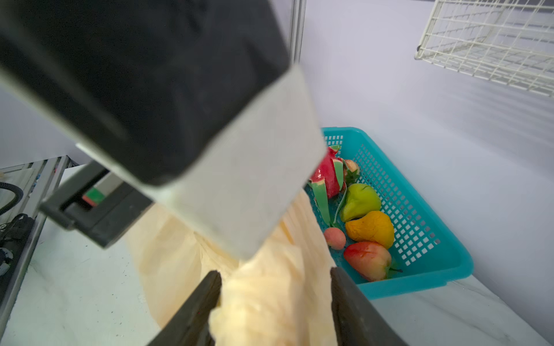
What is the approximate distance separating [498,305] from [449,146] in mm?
258

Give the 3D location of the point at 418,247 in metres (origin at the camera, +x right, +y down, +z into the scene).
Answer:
(0.246, 0.127, 0.330)

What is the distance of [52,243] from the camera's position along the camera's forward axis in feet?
1.22

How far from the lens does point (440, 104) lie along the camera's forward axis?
1.159 ft

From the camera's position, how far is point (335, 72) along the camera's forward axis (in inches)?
21.60

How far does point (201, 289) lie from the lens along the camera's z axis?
0.07 m

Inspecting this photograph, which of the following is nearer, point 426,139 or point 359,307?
point 359,307

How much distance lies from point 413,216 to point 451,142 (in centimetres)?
14.7

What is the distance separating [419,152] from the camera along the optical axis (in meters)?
0.41

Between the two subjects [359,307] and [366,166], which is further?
[366,166]

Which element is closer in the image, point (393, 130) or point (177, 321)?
point (177, 321)

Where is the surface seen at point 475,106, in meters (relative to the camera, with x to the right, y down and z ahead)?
(0.327, -0.092, 0.313)

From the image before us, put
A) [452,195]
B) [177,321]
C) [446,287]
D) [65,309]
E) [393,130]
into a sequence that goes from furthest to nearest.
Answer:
[393,130] → [452,195] → [446,287] → [65,309] → [177,321]

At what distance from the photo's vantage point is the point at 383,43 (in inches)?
16.32

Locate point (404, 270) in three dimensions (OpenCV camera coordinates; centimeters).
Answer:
(23.4, 17.3, 34.8)

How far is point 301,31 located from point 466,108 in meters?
0.50

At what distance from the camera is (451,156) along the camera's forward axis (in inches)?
14.09

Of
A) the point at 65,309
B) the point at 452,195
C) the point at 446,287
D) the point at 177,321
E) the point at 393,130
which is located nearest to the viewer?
the point at 177,321

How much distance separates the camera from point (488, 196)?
0.33m

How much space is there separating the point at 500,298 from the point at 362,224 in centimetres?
26.3

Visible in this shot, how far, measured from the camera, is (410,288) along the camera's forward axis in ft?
0.79

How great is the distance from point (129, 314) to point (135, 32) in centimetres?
40.8

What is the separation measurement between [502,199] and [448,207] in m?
0.08
